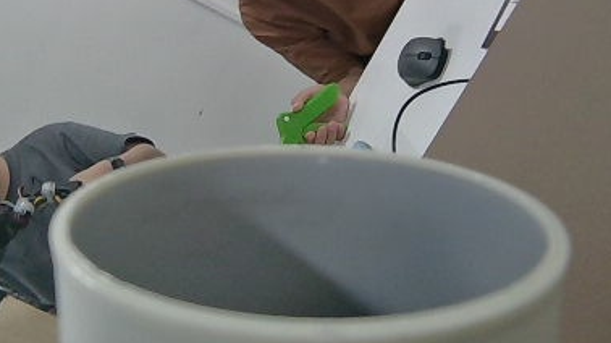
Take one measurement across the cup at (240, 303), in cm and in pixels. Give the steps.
Real size ≈ 7.2 cm
Endpoints: (58, 303), (558, 303)
Size in the image = 558 - 58 = 500 px
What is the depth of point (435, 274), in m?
0.15
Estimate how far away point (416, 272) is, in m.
0.15
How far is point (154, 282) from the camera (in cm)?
14.7
